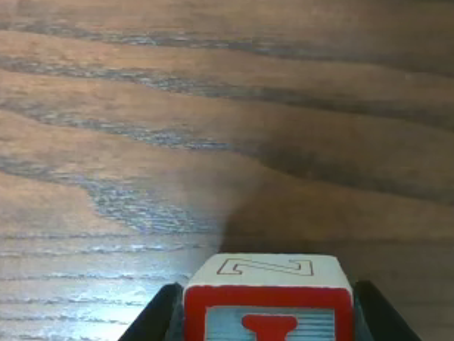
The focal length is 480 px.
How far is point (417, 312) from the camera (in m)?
0.113
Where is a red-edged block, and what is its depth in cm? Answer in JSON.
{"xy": [269, 301], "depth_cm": 8.0}
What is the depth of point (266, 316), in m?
0.080
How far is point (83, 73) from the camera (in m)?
0.121
